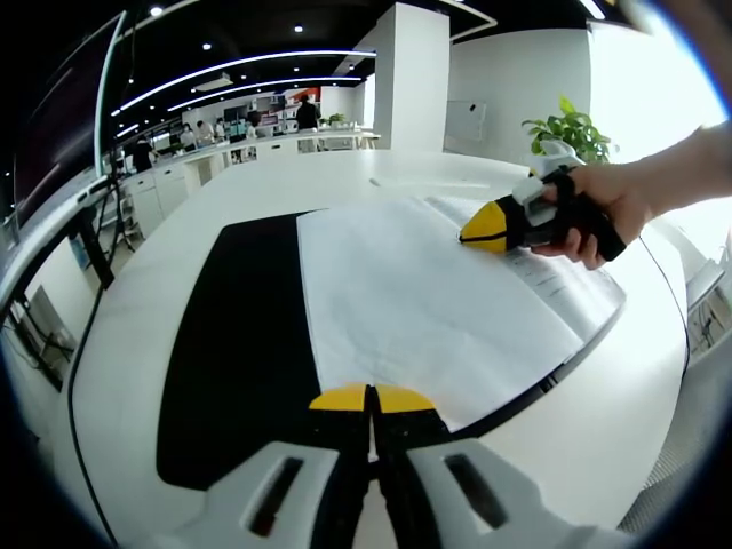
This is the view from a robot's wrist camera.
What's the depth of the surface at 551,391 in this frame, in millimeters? 110 millimeters.
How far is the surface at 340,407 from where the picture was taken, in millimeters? 82 millimeters.
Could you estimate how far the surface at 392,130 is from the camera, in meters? 2.417 meters.
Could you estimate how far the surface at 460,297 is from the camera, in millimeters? 175 millimeters.
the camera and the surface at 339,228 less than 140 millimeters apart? No.
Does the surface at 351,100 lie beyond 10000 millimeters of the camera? No.
